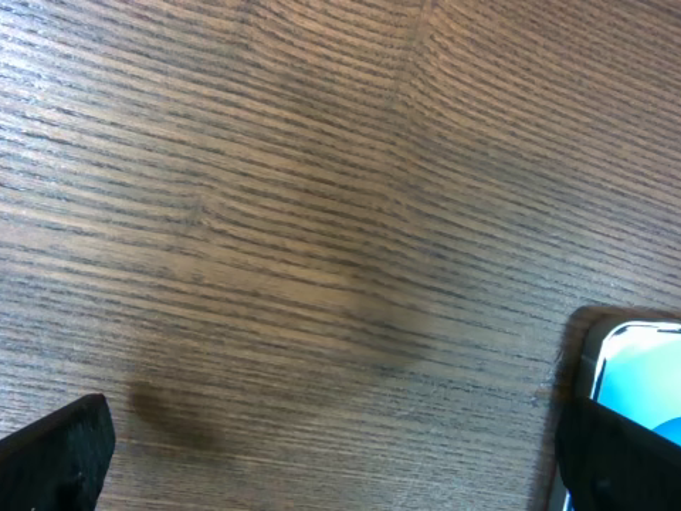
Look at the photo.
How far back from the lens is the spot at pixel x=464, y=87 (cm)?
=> Roughly 11 cm.
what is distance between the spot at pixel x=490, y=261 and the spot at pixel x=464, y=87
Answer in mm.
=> Roughly 44 mm.
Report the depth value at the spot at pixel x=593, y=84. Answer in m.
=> Roughly 0.12 m.
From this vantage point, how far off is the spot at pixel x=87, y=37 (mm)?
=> Roughly 94 mm.
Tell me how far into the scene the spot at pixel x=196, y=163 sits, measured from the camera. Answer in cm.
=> Roughly 10 cm.
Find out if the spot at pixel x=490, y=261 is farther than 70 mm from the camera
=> Yes.
